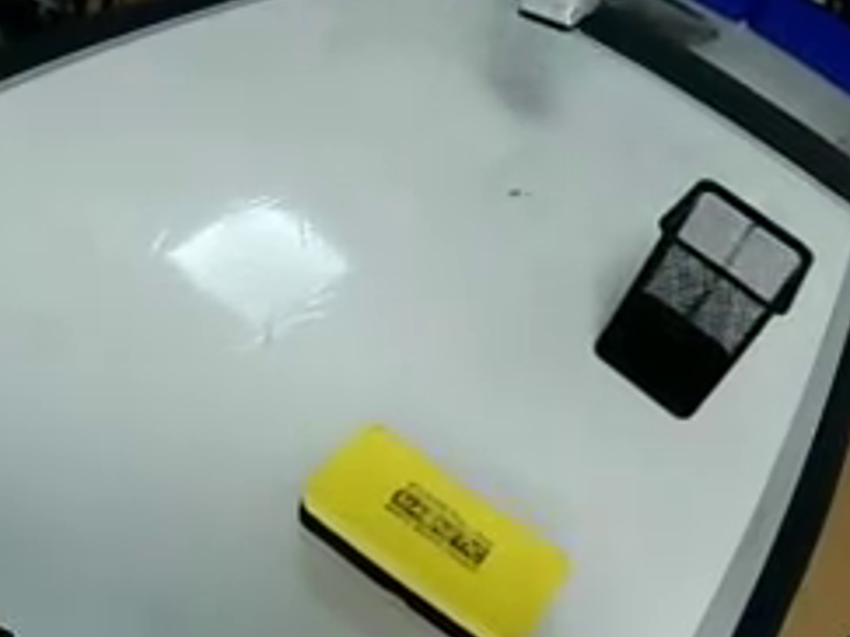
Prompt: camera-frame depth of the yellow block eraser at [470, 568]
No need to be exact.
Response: 28cm

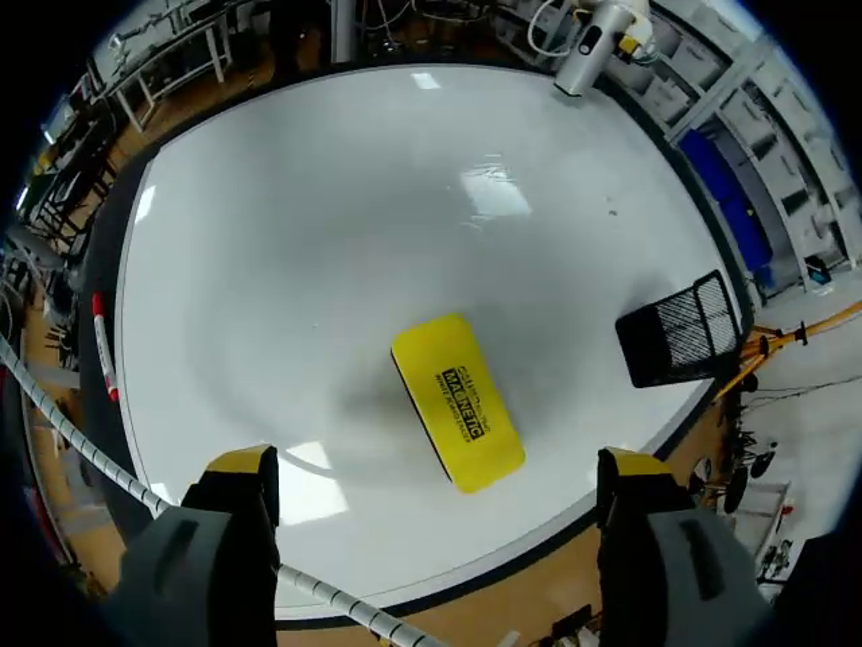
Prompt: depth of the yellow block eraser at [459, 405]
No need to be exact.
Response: 16cm

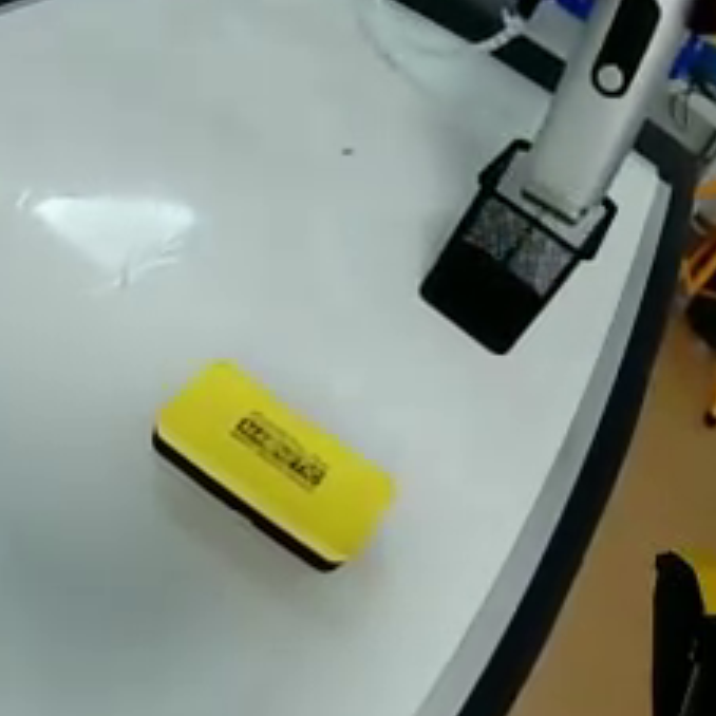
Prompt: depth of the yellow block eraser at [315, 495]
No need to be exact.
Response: 28cm

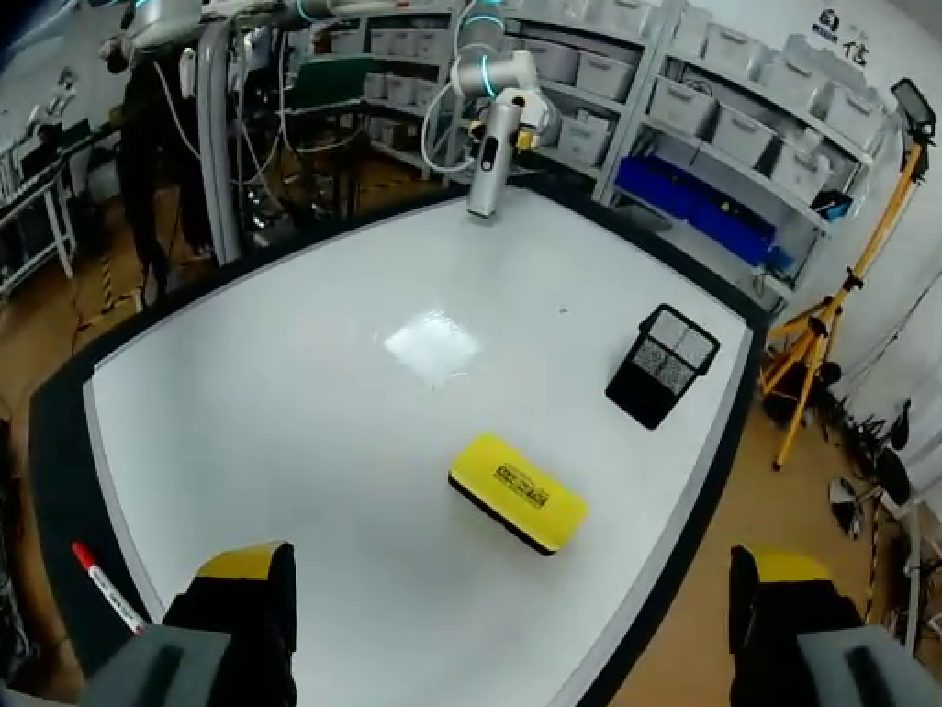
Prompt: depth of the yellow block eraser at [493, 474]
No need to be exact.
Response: 30cm

